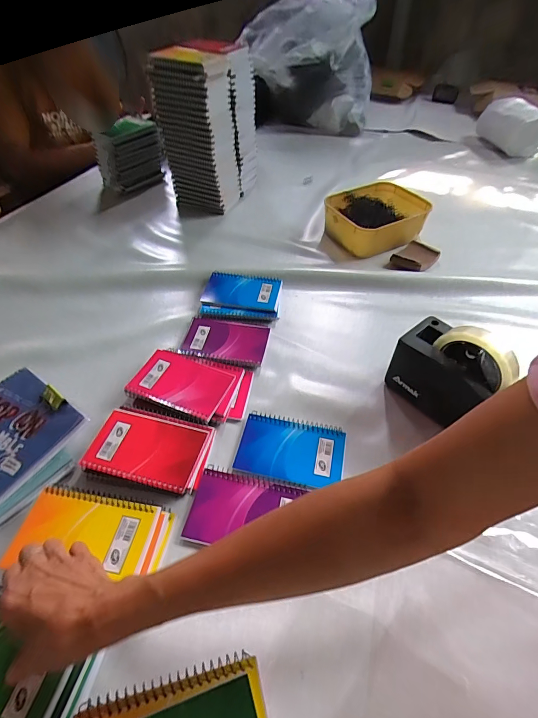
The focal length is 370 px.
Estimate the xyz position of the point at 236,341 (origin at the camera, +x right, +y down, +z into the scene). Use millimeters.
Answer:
(-51, -27, 585)

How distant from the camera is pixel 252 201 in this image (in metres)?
1.005

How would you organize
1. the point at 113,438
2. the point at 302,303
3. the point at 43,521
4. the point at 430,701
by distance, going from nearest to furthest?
1. the point at 430,701
2. the point at 43,521
3. the point at 113,438
4. the point at 302,303

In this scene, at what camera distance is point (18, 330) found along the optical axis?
1.983ft

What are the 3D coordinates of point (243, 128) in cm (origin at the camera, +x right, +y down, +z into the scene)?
(-6.2, -55.8, 90.3)

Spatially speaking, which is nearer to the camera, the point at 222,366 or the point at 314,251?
the point at 222,366

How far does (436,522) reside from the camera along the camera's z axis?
0.237m

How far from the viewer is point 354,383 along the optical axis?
0.541 m

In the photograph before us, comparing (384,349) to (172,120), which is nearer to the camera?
(384,349)

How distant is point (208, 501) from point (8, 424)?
27.3 centimetres

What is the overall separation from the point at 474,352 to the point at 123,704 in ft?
1.540

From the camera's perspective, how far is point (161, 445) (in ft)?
1.487

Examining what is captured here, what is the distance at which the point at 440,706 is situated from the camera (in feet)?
1.031

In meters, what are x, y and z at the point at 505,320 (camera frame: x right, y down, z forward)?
(0.410, -0.066, 0.646)

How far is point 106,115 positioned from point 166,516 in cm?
138.3

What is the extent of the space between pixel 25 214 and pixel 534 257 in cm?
117.9

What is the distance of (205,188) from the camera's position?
858 millimetres

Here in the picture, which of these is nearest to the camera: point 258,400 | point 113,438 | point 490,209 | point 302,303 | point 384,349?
point 113,438

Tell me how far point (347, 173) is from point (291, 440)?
0.957m

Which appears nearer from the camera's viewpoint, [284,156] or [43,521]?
[43,521]

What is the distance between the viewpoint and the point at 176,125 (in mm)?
782

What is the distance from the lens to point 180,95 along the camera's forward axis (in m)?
0.733

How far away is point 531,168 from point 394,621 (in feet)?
4.337
